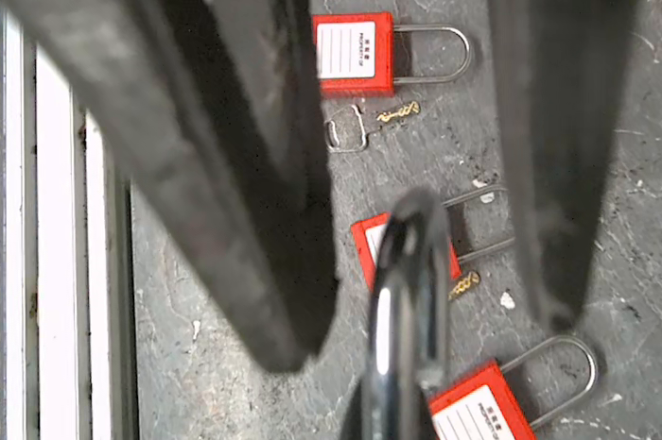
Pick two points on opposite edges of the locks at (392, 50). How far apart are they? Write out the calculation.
Real size ≈ 3.5 cm
Opposite edges: (392, 16), (394, 89)
Apparent size = √((394 - 392)² + (89 - 16)²) = 73 px
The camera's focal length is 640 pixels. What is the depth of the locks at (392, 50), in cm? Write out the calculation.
Distance from the camera = focal length · real size / apparent size = 640 · 3.5 / 73 = 30.7 cm
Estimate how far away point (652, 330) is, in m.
0.307
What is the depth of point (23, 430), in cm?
33.5
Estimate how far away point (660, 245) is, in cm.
31.3
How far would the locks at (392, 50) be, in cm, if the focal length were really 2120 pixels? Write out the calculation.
Distance from the camera = focal length · real size / apparent size = 2120 · 3.5 / 73 = 101.6 cm
